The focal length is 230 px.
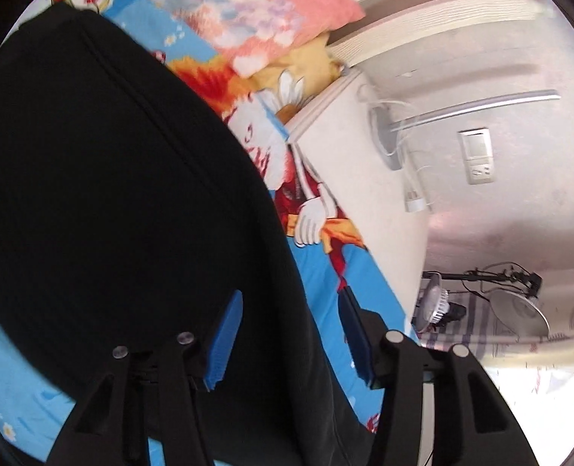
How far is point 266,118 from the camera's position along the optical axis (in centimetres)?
18.5

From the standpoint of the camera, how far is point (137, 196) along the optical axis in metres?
0.116

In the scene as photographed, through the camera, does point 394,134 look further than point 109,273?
Yes

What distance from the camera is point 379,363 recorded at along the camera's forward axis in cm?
6.9

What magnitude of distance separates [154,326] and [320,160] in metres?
0.257

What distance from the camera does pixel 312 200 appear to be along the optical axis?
0.695 feet

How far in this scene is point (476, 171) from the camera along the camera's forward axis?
469 millimetres

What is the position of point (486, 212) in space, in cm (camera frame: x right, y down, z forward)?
(63.0, -6.8, 53.7)

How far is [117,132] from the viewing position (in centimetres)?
10.6

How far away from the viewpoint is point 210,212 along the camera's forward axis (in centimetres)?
14.5

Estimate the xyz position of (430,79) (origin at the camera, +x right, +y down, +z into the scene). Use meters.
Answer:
(0.326, -0.353, 0.371)

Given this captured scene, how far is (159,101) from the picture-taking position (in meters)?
0.119

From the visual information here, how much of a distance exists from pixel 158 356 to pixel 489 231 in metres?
0.894

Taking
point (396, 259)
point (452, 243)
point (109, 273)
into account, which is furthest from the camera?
point (452, 243)

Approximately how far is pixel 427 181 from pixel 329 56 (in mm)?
453

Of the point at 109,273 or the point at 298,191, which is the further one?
the point at 298,191

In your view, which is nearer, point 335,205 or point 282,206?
point 282,206

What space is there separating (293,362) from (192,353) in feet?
0.257

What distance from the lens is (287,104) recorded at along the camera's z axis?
11.12 inches

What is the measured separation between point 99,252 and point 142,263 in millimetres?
27

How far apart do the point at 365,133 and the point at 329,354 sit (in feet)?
1.207

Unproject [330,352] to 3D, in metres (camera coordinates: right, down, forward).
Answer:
(0.045, 0.126, 0.219)

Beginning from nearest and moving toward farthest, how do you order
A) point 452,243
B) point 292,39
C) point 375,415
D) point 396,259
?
point 292,39 → point 375,415 → point 396,259 → point 452,243
